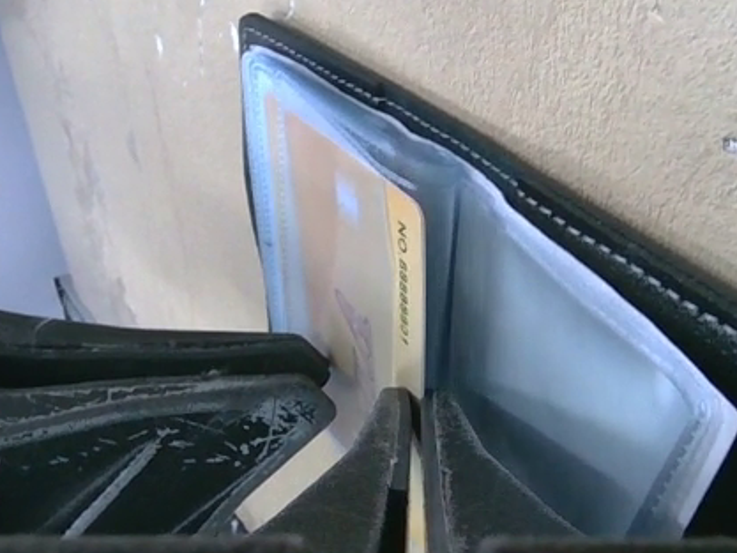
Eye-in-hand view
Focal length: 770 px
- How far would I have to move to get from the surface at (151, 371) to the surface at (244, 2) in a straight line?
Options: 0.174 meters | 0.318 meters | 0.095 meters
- 0.095 meters
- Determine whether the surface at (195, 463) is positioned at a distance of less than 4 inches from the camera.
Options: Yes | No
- No
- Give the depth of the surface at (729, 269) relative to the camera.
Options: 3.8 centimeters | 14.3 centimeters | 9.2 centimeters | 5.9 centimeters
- 9.2 centimeters
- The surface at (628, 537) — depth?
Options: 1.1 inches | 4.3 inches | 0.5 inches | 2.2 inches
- 4.3 inches
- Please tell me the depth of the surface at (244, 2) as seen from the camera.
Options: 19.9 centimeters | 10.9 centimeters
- 19.9 centimeters
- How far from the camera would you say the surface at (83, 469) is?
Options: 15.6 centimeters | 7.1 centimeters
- 15.6 centimeters
